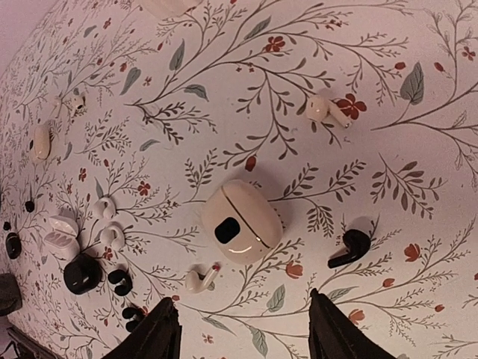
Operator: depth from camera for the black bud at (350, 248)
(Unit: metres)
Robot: 0.140 m
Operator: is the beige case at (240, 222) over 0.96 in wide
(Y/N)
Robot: Y
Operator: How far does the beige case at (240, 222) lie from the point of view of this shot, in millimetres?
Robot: 153 mm
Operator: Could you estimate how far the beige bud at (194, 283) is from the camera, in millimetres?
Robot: 179 mm
